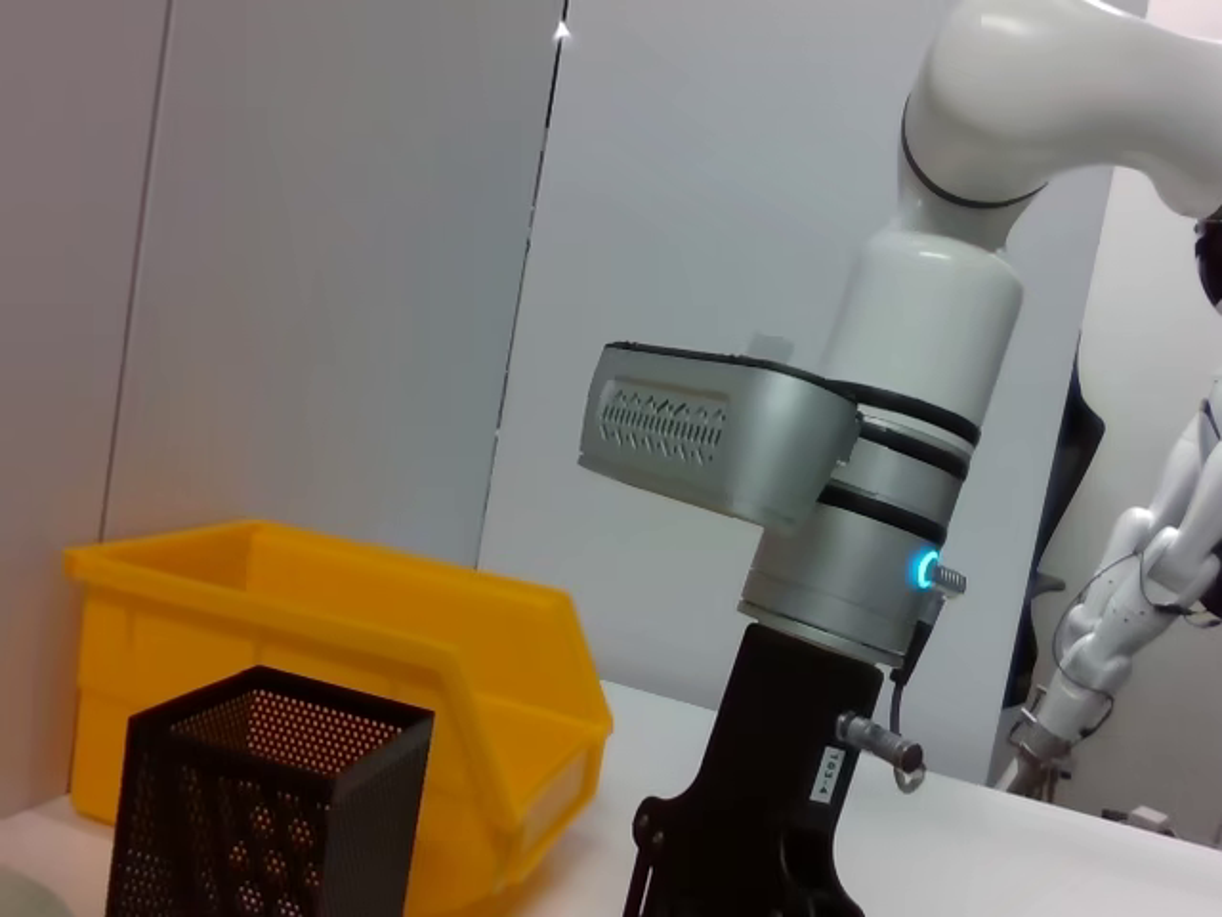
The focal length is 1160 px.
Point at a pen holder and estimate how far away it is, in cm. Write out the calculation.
Position in the image: (270, 805)
Edges: (121, 784), (417, 819)
Size in the image = √((417 − 121)² + (819 − 784)²) = 298 px
Physical size ≈ 9.6 cm
Depth = focal length × physical size / size in the image = 1160 × 9.6 / 298 = 37.4 cm
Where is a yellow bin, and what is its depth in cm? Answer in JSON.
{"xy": [327, 633], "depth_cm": 46.3}
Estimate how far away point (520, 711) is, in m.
0.576
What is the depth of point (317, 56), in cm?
61.0
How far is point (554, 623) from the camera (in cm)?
57.0
